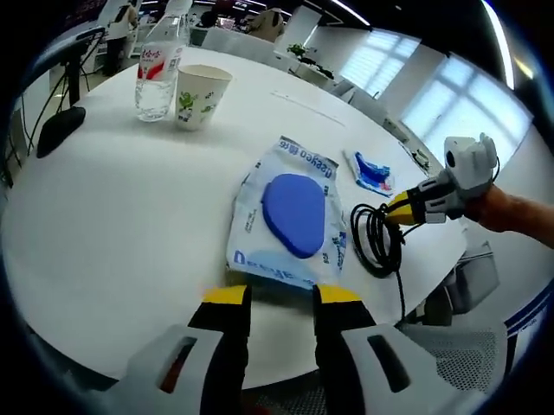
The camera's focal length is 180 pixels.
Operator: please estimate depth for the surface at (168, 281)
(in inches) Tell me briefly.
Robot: The range from the camera to the surface at (168, 281) is 4.1 inches.
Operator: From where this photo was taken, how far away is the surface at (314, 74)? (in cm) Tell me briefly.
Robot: From the viewpoint of this photo, the surface at (314, 74) is 274.6 centimetres away.
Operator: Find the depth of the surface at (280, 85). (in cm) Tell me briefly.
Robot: The surface at (280, 85) appears at a camera distance of 55.9 centimetres.
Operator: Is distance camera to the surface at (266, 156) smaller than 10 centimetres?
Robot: no
